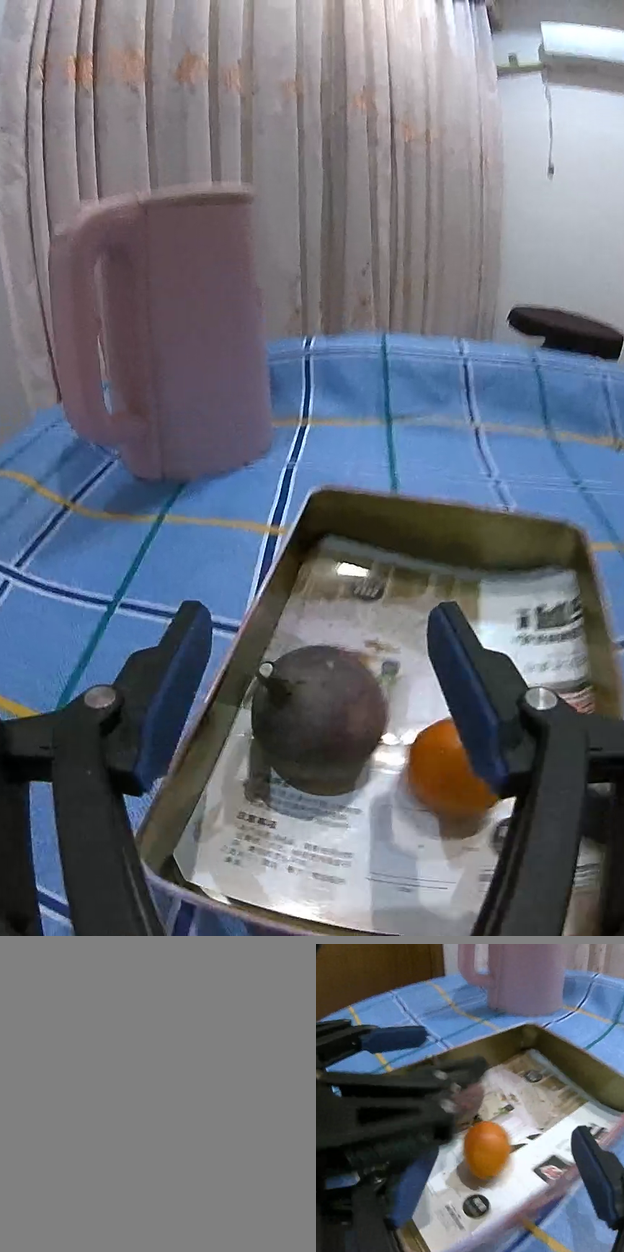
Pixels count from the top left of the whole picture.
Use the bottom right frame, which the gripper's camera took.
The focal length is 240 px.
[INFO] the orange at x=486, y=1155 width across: 33mm.
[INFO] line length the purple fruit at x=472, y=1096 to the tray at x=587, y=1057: 111mm.
